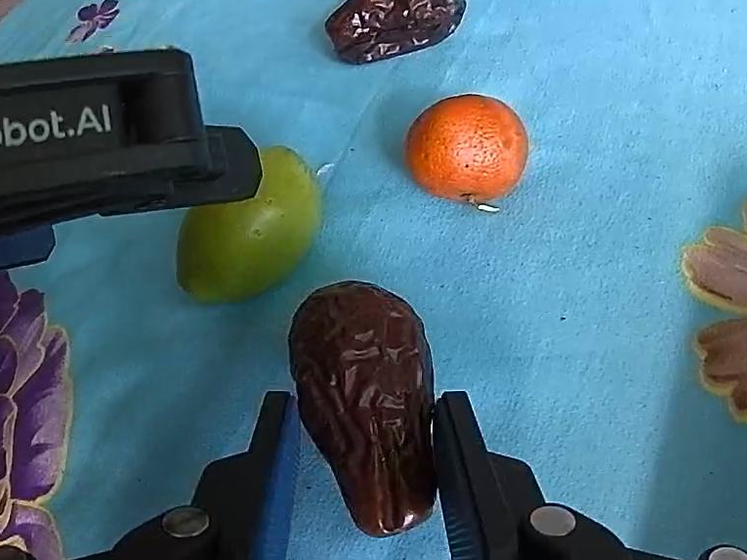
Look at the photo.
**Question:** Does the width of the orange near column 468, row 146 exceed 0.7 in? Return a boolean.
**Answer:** true

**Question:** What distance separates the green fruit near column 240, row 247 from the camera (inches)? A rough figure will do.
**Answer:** 7 in

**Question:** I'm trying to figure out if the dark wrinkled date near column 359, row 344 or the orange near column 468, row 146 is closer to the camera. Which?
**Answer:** the dark wrinkled date

